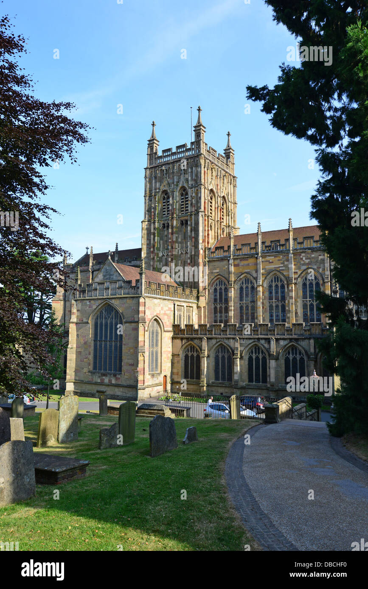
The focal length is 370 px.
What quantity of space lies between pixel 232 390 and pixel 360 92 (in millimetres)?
23770

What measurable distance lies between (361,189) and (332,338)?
16.2 feet

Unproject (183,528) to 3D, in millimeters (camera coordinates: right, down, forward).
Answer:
(-14, 3850, 5996)

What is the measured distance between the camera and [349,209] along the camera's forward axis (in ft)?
39.5

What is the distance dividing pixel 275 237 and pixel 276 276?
4432 millimetres

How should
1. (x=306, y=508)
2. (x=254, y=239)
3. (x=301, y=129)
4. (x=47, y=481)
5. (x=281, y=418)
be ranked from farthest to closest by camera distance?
(x=254, y=239)
(x=281, y=418)
(x=301, y=129)
(x=47, y=481)
(x=306, y=508)

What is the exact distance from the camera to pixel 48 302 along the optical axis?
1419 inches

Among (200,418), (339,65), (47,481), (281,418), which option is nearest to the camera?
(47,481)

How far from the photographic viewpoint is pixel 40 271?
10555 millimetres

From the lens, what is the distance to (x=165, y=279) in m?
37.0

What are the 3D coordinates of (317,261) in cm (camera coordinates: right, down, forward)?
(1240, -306, 3397)

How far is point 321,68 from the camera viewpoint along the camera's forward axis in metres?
11.6

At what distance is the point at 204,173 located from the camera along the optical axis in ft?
138

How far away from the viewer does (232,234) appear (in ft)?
128

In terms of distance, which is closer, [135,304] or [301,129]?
[301,129]

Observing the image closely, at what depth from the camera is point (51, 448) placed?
11922 millimetres

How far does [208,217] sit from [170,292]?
1288 cm

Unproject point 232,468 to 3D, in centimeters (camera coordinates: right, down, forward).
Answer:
(124, 447, 935)

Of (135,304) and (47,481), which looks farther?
(135,304)

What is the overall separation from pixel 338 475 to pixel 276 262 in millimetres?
28612

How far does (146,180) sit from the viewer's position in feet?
150

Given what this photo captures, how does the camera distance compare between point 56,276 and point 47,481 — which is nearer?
point 47,481

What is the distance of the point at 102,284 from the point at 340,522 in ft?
91.3
